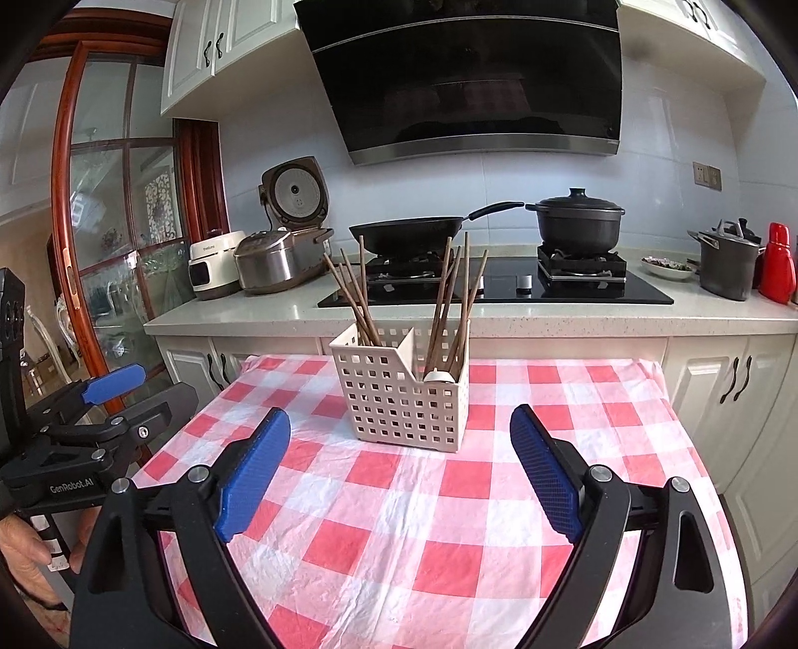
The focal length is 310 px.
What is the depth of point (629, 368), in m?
0.446
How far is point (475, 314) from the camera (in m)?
0.528
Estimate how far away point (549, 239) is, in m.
0.680
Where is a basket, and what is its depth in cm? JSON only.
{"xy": [392, 406], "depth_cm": 35.3}
